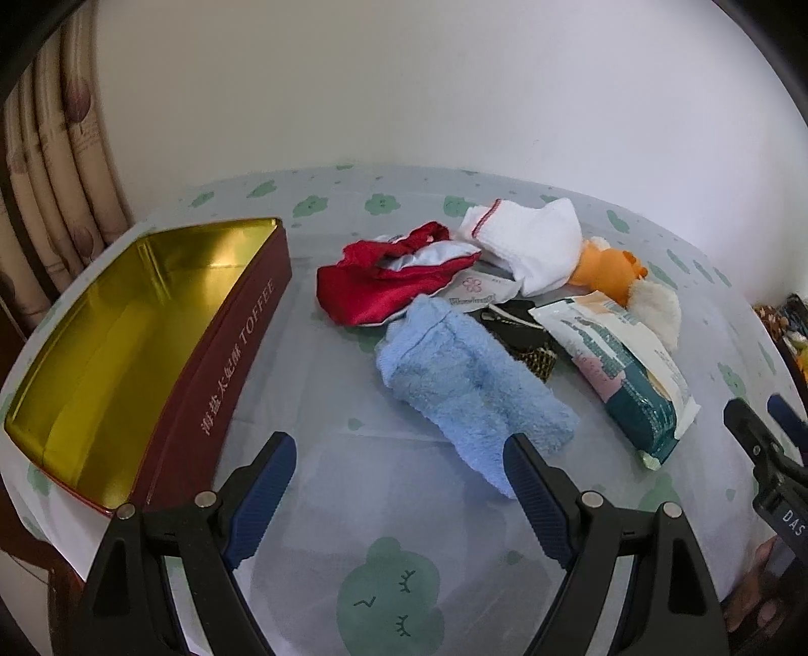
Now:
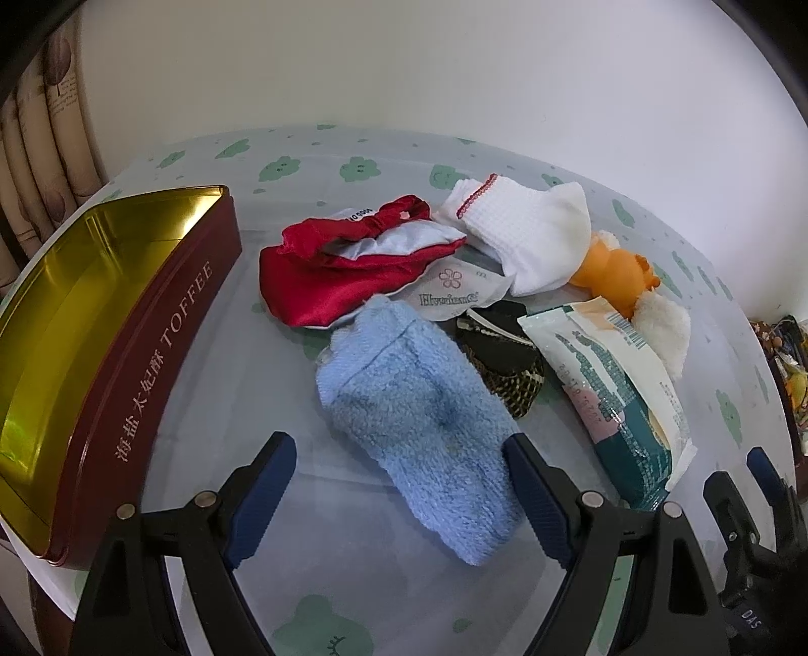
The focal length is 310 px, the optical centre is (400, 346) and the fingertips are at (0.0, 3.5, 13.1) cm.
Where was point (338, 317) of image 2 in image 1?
[389, 315]
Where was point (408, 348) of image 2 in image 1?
[448, 328]
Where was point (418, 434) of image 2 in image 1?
[461, 391]
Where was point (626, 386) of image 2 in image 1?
[624, 353]
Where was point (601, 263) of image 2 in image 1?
[594, 262]
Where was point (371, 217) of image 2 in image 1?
[404, 240]
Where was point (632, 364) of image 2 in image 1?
[628, 337]
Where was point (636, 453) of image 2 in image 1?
[640, 402]
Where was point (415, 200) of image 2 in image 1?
[437, 225]
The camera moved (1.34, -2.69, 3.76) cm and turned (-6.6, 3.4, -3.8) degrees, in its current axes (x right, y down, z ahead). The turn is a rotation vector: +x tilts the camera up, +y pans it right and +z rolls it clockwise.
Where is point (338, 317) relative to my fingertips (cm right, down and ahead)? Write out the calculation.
In image 1: (389, 315)
Lens distortion: small
Without the rotation = (389, 315) rotated by (6.6, -3.4, 3.8) degrees = (373, 277)
Shift in y = 277 - 317 = -40 px
Pixels from centre = 277 - 346 = -69 px
Depth = (focal length × move down - pixels from centre × move ahead) / shift = (310 × (-2.69) - (-69) × 3.76) / (-40) = (-833.9 - (-259.44)) / (-40) = -574.46 / (-40) = 14.4 cm
Right of the camera = (x - centre x) × depth / focal length = (338 - 400) × 14.4 / 310 = -2.9 cm
Down from the camera = (y - centre y) × depth / focal length = (317 - 346) × 14.4 / 310 = -1.3 cm
From the fingertips = (right, down, depth) - fingertips = (-2.9, -1.3, 14.4) - (0.0, 3.5, 13.1) = (-2.9, -4.8, 1.3) cm
Between the fingers? no
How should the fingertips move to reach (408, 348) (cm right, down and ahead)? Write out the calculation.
In image 1: (448, 328)
Lens distortion: small
Without the rotation = (448, 328) rotated by (6.6, -3.4, 3.8) degrees = (432, 295)
Shift in y = 295 - 348 = -53 px
Pixels from centre = 295 - 346 = -51 px
Depth = (focal length × move down - pixels from centre × move ahead) / shift = (310 × (-2.69) - (-51) × 3.76) / (-53) = (-833.9 - (-191.76)) / (-53) = -642.14 / (-53) = 12.1 cm
Right of the camera = (x - centre x) × depth / focal length = (408 - 400) × 12.1 / 310 = 0.3 cm
Down from the camera = (y - centre y) × depth / focal length = (348 - 346) × 12.1 / 310 = 0.1 cm
From the fingertips = (right, down, depth) - fingertips = (0.3, 0.1, 12.1) - (0.0, 3.5, 13.1) = (0.3, -3.4, -1.0) cm
Between the fingers? no
